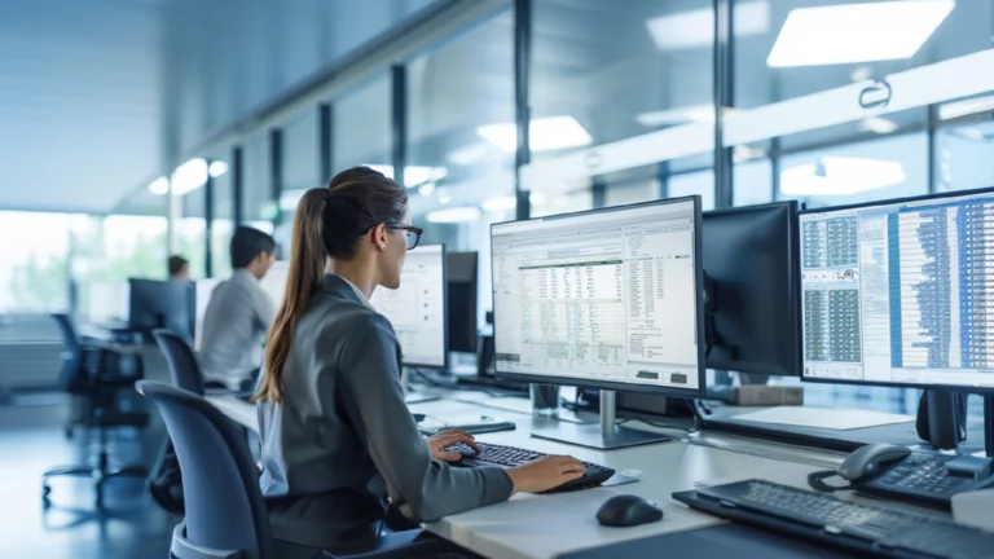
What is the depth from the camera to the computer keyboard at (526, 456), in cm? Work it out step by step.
Edge pixels: (447, 449), (605, 482)
True size across the line of sight: about 32.9 cm
Size in pixels = sqrt((605 - 447)^2 + (482 - 449)^2) = 161 px
Focal length: about 800 px
Depth = focal length * true size / size in pixels = 800 * 32.9 / 161 = 163.5 cm
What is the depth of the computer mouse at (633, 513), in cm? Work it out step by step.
Edge pixels: (596, 513), (663, 513)
True size across the line of sight: about 10.2 cm
Size in pixels = 663 - 596 = 67 px
Depth = focal length * true size / size in pixels = 800 * 10.2 / 67 = 121.8 cm
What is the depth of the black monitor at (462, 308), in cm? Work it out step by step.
Edge pixels: (463, 252), (461, 352)
True size across the line of sight: about 36.0 cm
Size in pixels = sqrt((463 - 461)^2 + (352 - 252)^2) = 100 px
Depth = focal length * true size / size in pixels = 800 * 36.0 / 100 = 288.0 cm
